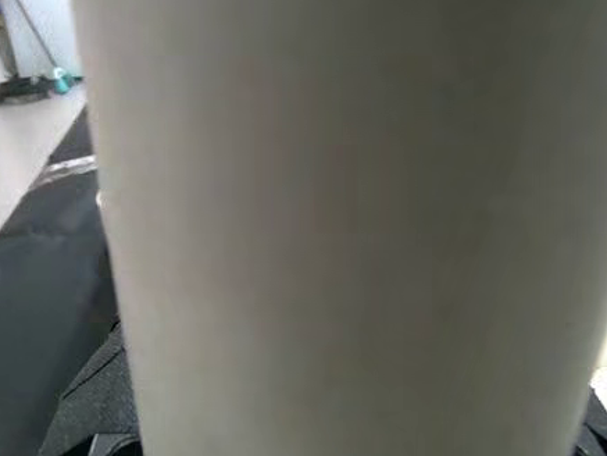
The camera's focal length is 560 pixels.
[request] Which is farther away in this picture, the spot at pixel column 59, row 213 or the leg at column 352, row 184?
A) the spot at pixel column 59, row 213 B) the leg at column 352, row 184
[reply] A
[request] how far is the spot at pixel column 522, row 102 from the leg at column 352, row 184 in real life
A) 25 mm B) 14 mm C) 45 mm D) 83 mm
[reply] B
[request] distance camera the spot at pixel column 360, row 217
A) 66 mm B) 45 mm
[reply] B
[request] How far is the spot at pixel column 522, row 102 from where the picture was taken?
A) 24 mm B) 42 mm
[reply] B
